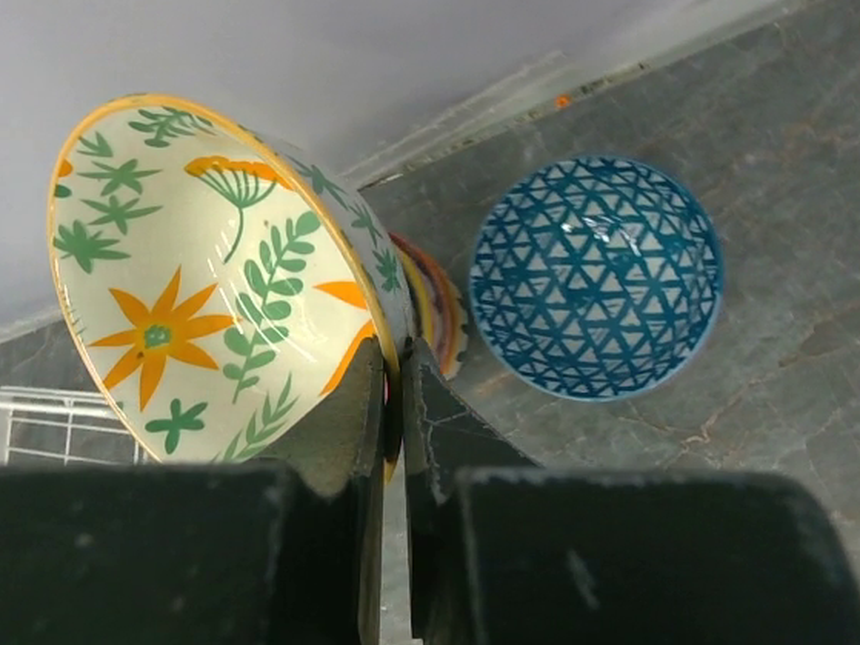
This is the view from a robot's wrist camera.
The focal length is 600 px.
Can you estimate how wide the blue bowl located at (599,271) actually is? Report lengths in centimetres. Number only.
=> 11.6
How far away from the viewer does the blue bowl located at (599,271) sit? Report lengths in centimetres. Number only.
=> 32.5
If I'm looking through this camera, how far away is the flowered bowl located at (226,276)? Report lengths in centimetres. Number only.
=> 20.3
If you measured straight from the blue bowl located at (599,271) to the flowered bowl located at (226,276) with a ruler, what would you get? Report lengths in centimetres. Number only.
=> 20.6
